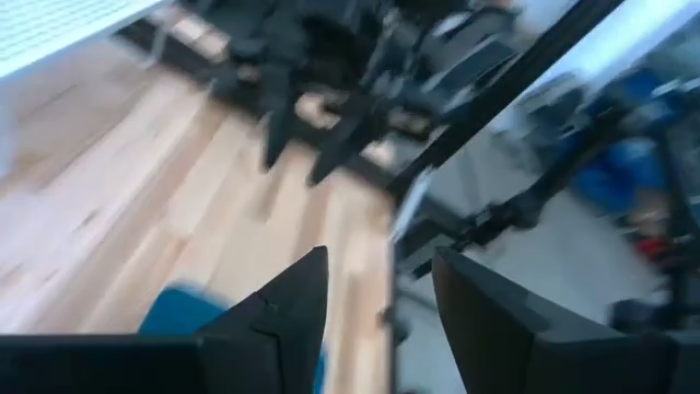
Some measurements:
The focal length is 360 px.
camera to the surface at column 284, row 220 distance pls 564 mm.
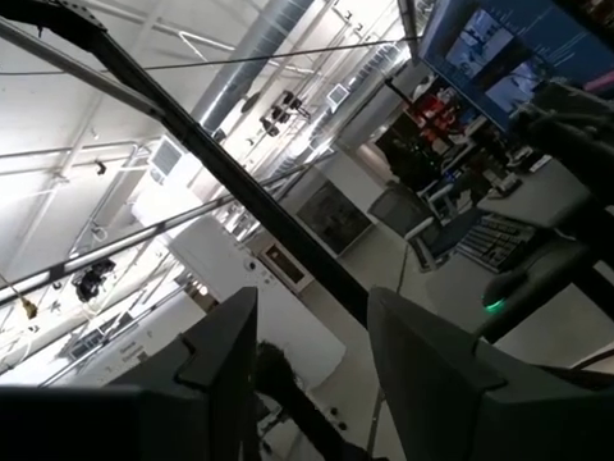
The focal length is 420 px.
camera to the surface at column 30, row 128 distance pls 2513 mm.
